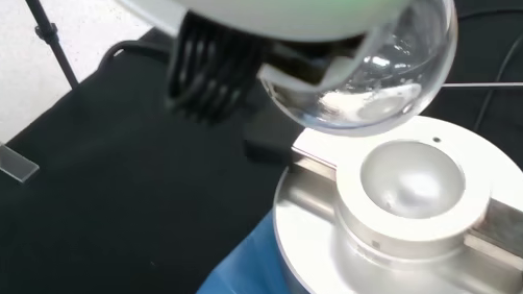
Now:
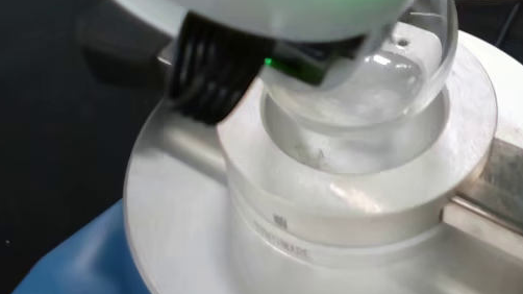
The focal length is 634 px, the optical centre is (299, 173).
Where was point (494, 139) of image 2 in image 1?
[490, 198]
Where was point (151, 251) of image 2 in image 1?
[298, 262]
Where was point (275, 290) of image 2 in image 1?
[372, 283]
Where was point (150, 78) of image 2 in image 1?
[285, 161]
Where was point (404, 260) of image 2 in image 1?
[443, 265]
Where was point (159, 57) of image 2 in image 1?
[292, 147]
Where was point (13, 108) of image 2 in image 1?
[136, 167]
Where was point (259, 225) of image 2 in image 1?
[361, 247]
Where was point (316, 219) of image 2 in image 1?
[398, 243]
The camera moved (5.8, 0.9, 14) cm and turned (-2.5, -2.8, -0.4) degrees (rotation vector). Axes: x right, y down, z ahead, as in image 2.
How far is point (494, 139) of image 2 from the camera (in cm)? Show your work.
Match in image 1: (490, 198)
Lens distortion: small
Without the rotation = (490, 198) rotated by (2.5, 2.8, 0.4) degrees = (524, 172)
Disparity in y = 172 - 139 = 33 px
Pixels from centre = 172 - 173 = -1 px
Depth = (focal length * move down - pixels from centre * move ahead) / disparity = (634 * 0.9 - (-1) * 14) / 33 = (570.6 - (-14)) / 33 = 584.6 / 33 = 17.7 cm
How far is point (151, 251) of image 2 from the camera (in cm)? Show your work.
Match in image 1: (298, 262)
Lens distortion: small
Without the rotation = (298, 262) rotated by (2.5, 2.8, 0.4) degrees = (328, 234)
Disparity in x = 328 - 151 = 177 px
Pixels from centre = 328 - 299 = 29 px
Depth = (focal length * move right - pixels from centre * move ahead) / disparity = (634 * 5.8 - 29 * 14) / 177 = (3677.2 - 406) / 177 = 3271.2 / 177 = 18.5 cm
